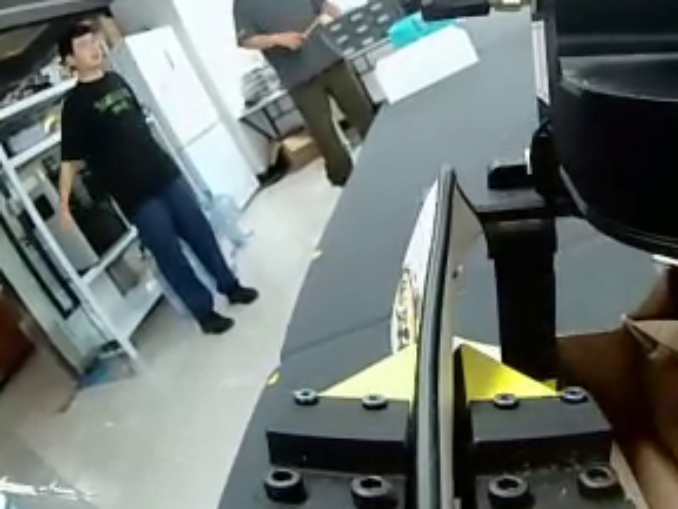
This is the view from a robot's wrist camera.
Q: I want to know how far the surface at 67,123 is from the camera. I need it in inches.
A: About 95.9 in from the camera.
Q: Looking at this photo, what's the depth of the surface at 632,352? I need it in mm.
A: Estimated at 214 mm.
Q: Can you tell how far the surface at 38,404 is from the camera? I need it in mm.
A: Somewhere near 3528 mm.
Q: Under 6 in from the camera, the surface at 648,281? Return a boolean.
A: False
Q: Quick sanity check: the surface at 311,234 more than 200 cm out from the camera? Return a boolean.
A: True
